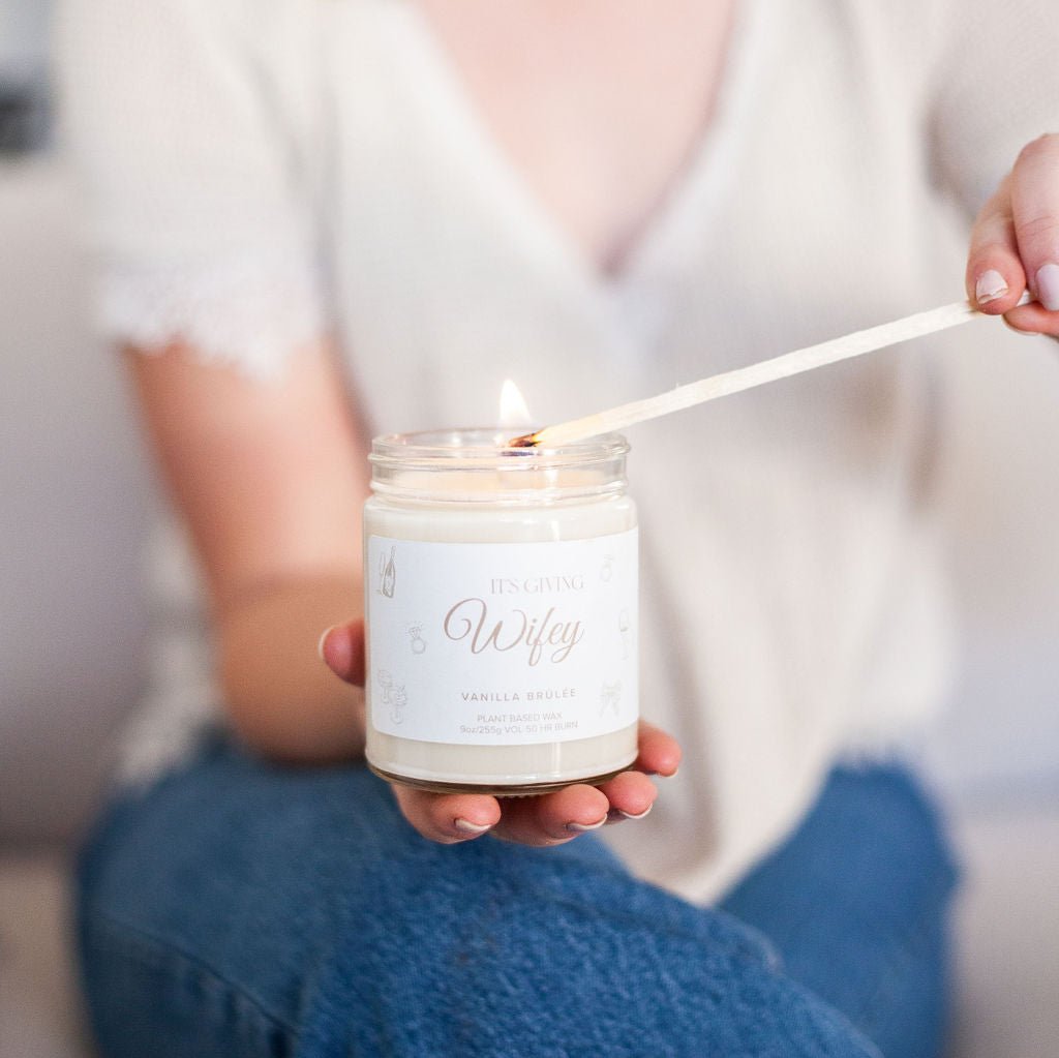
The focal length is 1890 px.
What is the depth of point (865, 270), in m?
0.727
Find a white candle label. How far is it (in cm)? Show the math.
Pixel: (502, 638)
Opposite edges: (368, 643), (635, 636)
Apparent size = sqrt((635 - 368)^2 + (643 - 636)^2) = 267 px
Physical size ≈ 6.9 cm
Depth = focal length * physical size / apparent size = 1890 * 6.9 / 267 = 48.8 cm
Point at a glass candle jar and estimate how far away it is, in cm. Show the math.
Pixel: (501, 613)
Opposite edges: (488, 429), (508, 791)
Apparent size = sqrt((508 - 488)^2 + (791 - 429)^2) = 363 px
Physical size ≈ 9.3 cm
Depth = focal length * physical size / apparent size = 1890 * 9.3 / 363 = 48.4 cm
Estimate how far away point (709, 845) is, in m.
0.719
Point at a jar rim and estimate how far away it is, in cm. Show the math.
Pixel: (487, 450)
Opposite edges: (372, 450), (627, 450)
Apparent size = 627 - 372 = 255 px
Physical size ≈ 6.7 cm
Depth = focal length * physical size / apparent size = 1890 * 6.7 / 255 = 49.7 cm
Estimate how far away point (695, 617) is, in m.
0.727
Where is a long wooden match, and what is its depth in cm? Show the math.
Pixel: (750, 379)
Opposite edges: (513, 446), (1029, 298)
Apparent size = sqrt((1029 - 513)^2 + (446 - 298)^2) = 537 px
Physical size ≈ 13.9 cm
Depth = focal length * physical size / apparent size = 1890 * 13.9 / 537 = 48.9 cm
